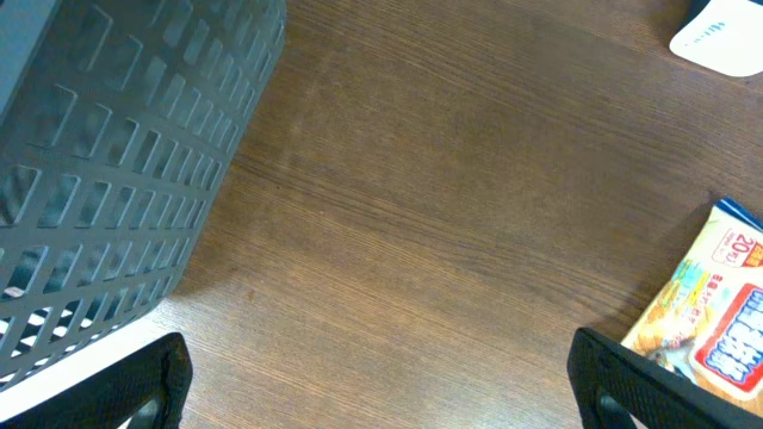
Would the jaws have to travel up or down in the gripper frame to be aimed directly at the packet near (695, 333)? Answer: It's down.
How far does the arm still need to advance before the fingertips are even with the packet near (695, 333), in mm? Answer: Still 210 mm.
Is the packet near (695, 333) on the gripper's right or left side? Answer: Right!
